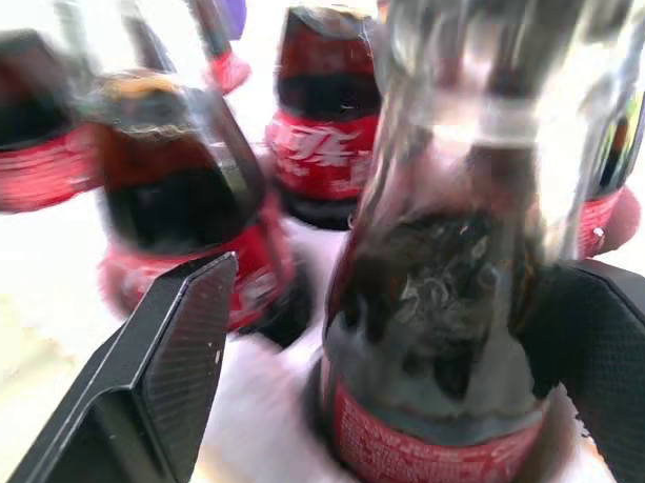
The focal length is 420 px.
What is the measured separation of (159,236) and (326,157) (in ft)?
0.243

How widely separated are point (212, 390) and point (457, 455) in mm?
51

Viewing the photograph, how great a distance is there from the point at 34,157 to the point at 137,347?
137mm

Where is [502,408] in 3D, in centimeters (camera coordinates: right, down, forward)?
(3.6, 3.3, 8.2)

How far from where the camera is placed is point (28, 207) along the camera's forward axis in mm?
169

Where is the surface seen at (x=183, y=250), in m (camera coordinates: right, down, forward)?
(-0.039, 0.003, 0.116)

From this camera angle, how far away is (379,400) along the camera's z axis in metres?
0.081

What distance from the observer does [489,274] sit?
0.076 meters

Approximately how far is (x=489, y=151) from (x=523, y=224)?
1.6cm

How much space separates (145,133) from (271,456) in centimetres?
8.9

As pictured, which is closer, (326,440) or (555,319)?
(555,319)

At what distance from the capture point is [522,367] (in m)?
0.081

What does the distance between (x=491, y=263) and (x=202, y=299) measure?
2.16 inches

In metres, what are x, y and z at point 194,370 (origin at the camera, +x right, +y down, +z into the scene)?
(-0.023, 0.023, 0.073)

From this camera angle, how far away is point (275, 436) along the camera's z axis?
0.364 ft

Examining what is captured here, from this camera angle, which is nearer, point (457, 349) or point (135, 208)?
point (457, 349)

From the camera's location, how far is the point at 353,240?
8.3cm

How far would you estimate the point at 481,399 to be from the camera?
0.078 m

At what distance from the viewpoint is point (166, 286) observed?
0.075 meters

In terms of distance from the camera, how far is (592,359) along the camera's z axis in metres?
0.072

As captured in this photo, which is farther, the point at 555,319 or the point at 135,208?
the point at 135,208
